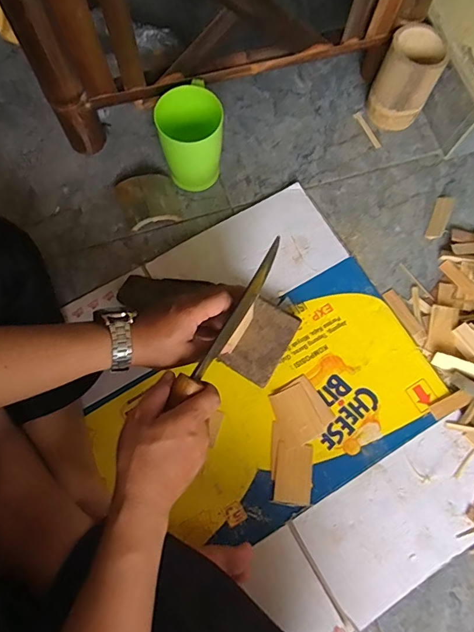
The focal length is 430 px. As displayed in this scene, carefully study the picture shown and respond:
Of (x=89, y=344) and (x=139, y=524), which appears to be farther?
(x=89, y=344)

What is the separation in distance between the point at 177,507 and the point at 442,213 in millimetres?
581

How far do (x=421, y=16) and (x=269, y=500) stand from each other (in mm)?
711

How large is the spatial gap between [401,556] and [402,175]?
55.3 centimetres

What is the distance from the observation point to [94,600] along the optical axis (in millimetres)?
338

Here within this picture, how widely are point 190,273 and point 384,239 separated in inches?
11.90

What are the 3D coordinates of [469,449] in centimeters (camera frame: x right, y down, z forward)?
(30.9, 17.7, 58.5)

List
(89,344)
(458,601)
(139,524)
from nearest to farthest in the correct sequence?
(139,524) → (89,344) → (458,601)

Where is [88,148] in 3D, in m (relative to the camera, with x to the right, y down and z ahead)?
(-0.233, -0.262, 0.660)

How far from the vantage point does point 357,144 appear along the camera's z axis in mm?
708

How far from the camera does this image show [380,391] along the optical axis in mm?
602

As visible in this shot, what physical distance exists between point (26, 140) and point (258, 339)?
504 mm

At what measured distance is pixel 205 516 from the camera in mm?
549

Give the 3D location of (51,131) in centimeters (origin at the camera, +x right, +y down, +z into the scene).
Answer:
(-30.4, -30.3, 69.0)

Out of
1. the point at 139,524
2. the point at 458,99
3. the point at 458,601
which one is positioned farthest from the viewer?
the point at 458,99

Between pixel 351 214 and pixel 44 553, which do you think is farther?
pixel 351 214

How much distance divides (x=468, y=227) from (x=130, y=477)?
0.609 meters

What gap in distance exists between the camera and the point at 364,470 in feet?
1.882

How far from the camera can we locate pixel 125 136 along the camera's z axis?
2.255 ft

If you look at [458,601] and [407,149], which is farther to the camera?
[407,149]

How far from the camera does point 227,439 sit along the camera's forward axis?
57.3cm

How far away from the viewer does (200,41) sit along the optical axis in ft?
1.841

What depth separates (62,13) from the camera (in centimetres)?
46.0
